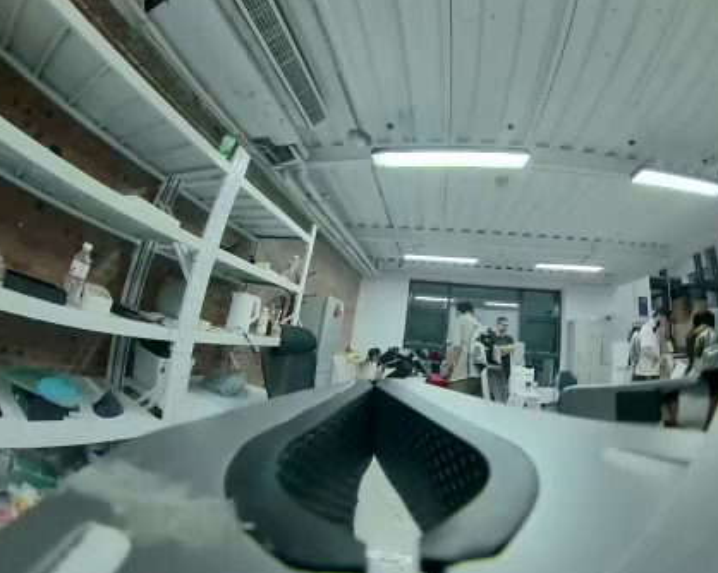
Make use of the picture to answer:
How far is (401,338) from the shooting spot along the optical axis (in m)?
5.062

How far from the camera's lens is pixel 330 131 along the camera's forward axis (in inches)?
81.15

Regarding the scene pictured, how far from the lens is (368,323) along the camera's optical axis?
5.253 metres

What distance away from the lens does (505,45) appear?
1.010 m

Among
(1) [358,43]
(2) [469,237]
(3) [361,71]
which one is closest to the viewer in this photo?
(1) [358,43]

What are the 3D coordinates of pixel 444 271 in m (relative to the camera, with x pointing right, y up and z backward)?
(1.765, 0.279, -5.223)

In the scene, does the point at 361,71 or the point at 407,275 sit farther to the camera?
the point at 407,275

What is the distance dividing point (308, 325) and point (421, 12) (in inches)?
106.56

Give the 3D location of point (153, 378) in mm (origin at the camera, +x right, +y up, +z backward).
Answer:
(-1105, -535, -1192)

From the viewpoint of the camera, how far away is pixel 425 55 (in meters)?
1.214

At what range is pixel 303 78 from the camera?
1.324 m

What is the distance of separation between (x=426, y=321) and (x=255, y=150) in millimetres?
4355

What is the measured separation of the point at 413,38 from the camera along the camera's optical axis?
3.646 ft

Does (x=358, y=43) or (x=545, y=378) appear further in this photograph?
(x=545, y=378)

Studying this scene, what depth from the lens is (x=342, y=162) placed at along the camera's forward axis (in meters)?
2.144

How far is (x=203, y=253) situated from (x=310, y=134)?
1673 millimetres

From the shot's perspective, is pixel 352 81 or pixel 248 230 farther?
pixel 248 230

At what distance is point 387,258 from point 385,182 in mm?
2607

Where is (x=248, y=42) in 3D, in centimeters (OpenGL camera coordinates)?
(-66.8, 140.0, -104.0)

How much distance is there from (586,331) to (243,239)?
558.1 cm

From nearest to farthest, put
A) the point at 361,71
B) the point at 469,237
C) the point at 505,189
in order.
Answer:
the point at 361,71
the point at 505,189
the point at 469,237

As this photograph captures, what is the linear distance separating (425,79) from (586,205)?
2.450 meters

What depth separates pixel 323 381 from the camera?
108.30 inches
